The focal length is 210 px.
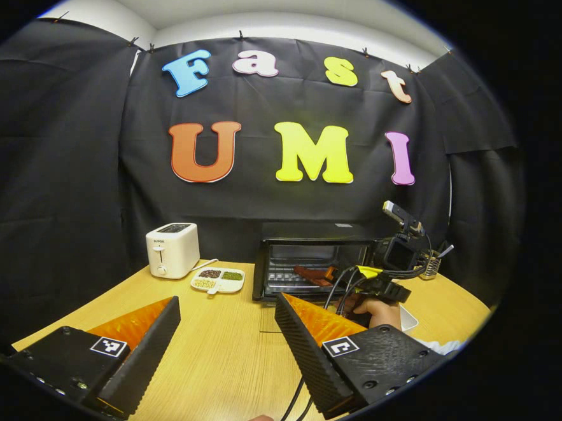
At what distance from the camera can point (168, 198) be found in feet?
2.36

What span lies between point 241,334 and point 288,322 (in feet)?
1.01

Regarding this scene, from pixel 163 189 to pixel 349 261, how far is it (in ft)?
2.44

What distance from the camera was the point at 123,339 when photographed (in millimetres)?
57

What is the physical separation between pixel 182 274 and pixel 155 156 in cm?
54.8

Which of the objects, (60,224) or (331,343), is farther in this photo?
(60,224)

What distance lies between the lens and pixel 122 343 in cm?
5.0

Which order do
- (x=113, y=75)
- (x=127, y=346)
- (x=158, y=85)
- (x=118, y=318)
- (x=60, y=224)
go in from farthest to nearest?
(x=158, y=85) → (x=113, y=75) → (x=60, y=224) → (x=118, y=318) → (x=127, y=346)

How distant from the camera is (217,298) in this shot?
457 millimetres

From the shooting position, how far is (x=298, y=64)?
75.2 centimetres

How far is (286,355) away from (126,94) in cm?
116.3

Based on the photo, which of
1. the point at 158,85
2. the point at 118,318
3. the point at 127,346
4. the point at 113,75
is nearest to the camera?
the point at 127,346

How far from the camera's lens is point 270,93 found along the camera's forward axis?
756 millimetres

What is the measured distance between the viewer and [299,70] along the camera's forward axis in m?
0.76

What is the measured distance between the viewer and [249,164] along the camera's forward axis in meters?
0.77

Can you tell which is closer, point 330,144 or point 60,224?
point 60,224

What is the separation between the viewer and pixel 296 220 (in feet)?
2.59

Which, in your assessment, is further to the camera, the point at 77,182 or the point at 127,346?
the point at 77,182

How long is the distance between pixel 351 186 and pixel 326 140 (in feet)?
0.76

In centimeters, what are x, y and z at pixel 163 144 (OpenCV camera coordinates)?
(-46.7, -32.0, 69.6)

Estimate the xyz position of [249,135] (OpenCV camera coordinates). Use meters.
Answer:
(-0.112, -0.340, 0.759)

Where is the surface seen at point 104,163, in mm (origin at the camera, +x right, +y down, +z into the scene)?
(-662, -214, 541)

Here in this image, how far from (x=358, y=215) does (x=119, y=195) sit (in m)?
0.99
